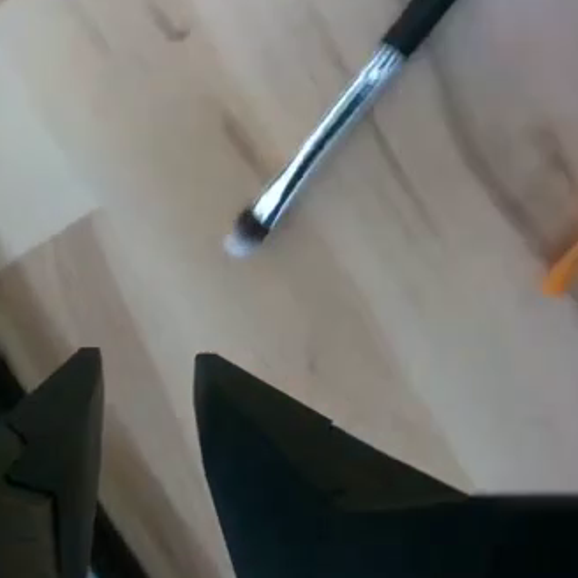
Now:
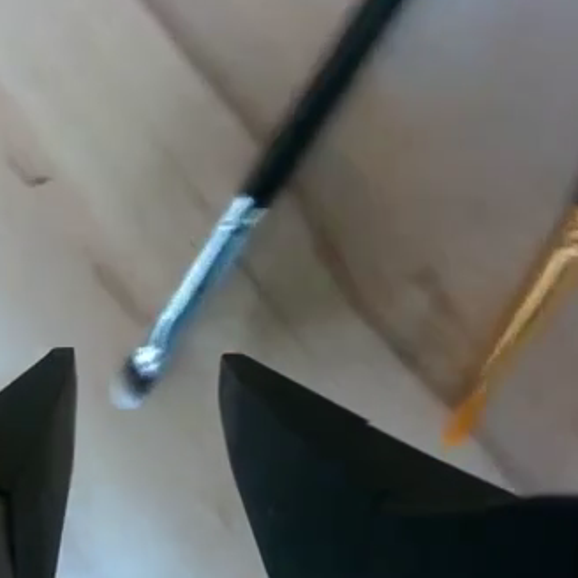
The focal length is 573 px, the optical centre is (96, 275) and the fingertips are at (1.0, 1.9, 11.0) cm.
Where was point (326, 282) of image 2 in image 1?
[447, 143]
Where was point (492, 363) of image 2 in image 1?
out of view
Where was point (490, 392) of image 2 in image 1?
out of view
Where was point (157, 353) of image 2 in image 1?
[277, 205]
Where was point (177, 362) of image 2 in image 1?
[294, 217]
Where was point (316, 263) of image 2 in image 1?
[440, 123]
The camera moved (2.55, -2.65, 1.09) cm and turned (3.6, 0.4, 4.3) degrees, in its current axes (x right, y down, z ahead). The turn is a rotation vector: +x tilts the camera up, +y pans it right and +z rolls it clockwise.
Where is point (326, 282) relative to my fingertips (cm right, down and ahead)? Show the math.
Match in image 1: (447, 143)
Lens distortion: small
Corrected for the turn = (447, 143) rotated by (-3.6, -0.4, -4.3) degrees = (427, 156)
Disparity in y = 156 - 282 = -126 px
Pixels from centre = 156 - 275 = -119 px
Depth = (focal length * move down - pixels from centre * move ahead) / disparity = (573 * (-2.65) - (-119) * 1.09) / (-126) = (-1518.45 - (-129.71)) / (-126) = -1388.74 / (-126) = 11.0 cm
Right of the camera = (x - centre x) * depth / focal length = (326 - 96) * 11.0 / 573 = 4.4 cm
Down from the camera = (y - centre y) * depth / focal length = (282 - 275) * 11.0 / 573 = 0.1 cm
Offset = (right, down, depth) - fingertips = (4.4, 0.1, 11.0) - (1.0, 1.9, 11.0) = (3.4, -1.8, 0.0) cm
If I closed now, would that point be between the fingertips? maybe
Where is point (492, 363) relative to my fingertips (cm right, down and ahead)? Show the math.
Match in image 1: out of view, so can't triangulate
Depth by eye: about 9.9 cm
Right of the camera = (x - centre x) * depth / focal length = (492 - 96) * 9.9 / 573 = 6.8 cm
Down from the camera = (y - centre y) * depth / focal length = (363 - 275) * 9.9 / 573 = 1.5 cm
Offset = (right, down, depth) - fingertips = (6.8, 1.5, 9.9) - (1.0, 1.9, 11.0) = (5.8, -0.4, -1.1) cm
If I closed now, would that point be between the fingertips? no
